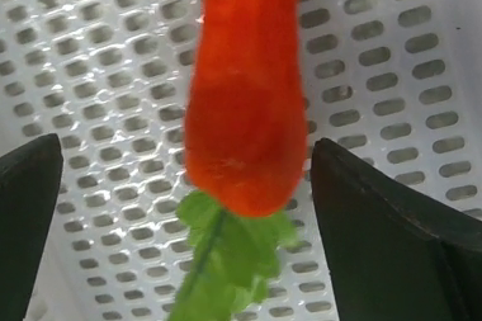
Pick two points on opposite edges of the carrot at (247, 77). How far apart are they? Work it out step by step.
Real size ≈ 3.3 cm
Edge pixels: (194, 70), (301, 84)
Size in the image = sqrt((301 - 194)^2 + (84 - 70)^2) = 108 px
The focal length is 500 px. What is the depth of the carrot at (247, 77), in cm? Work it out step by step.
Depth = focal length * real size / size in the image = 500 * 3.3 / 108 = 15.3 cm
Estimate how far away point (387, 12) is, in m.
0.169
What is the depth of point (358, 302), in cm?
10.2
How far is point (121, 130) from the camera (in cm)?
20.5
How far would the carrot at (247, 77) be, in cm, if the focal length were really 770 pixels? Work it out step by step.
Depth = focal length * real size / size in the image = 770 * 3.3 / 108 = 23.5 cm
